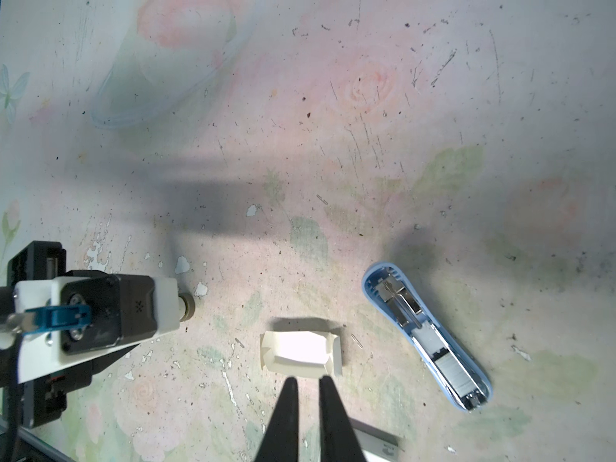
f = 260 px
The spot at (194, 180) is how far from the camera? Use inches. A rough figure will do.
11
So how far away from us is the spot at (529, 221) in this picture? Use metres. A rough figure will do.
0.17
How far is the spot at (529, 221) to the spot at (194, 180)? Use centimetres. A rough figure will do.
29
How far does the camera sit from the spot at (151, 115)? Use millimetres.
312
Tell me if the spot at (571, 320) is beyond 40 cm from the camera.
no
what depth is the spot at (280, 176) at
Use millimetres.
242
